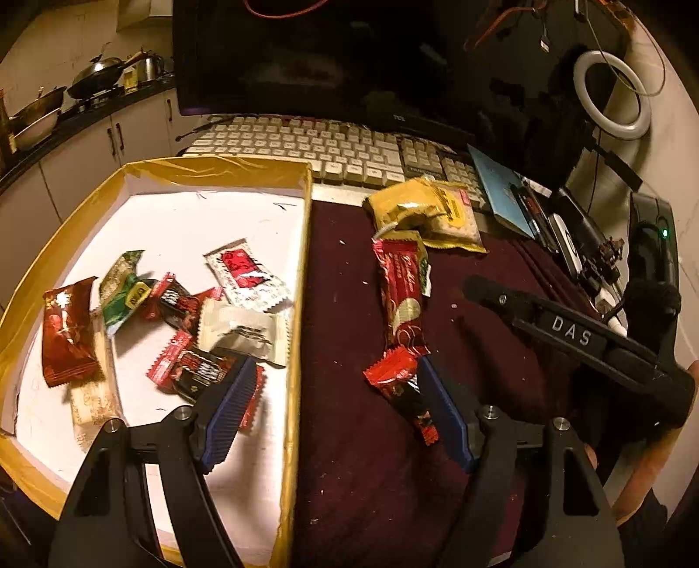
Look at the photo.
Prompt: How far is the dark TCL monitor at pixel 306,57 to the point at 311,171? (in cm) Answer in JSON.
Response: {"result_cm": 21.2}

Prompt: Could you estimate how far the dark TCL monitor at pixel 306,57 is from the camera? (in cm) Answer in JSON.
Response: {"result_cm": 26.9}

Prompt: Looking at this photo, what's the depth of the point at 370,351? (in cm) Answer in JSON.
Response: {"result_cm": 16.8}

Prompt: Could you estimate how far the point at 422,416 is from the camera? (in cm) Answer in JSON.
Response: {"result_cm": 13.3}

Prompt: How much distance separates the camera from the point at 528,359? (in cm) Answer in JSON.
Response: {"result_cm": 17.8}

Prompt: What's the camera depth reading for the point at 284,234? (in cm) Answer in JSON.
Response: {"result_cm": 22.9}

Prompt: Estimate the camera's range to the point at 335,441. (in cm) Answer in JSON.
Response: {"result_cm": 12.7}

Prompt: in the picture how much farther away the point at 311,171 is than the point at 490,286
(in cm) Answer in JSON.
Response: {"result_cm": 8.6}

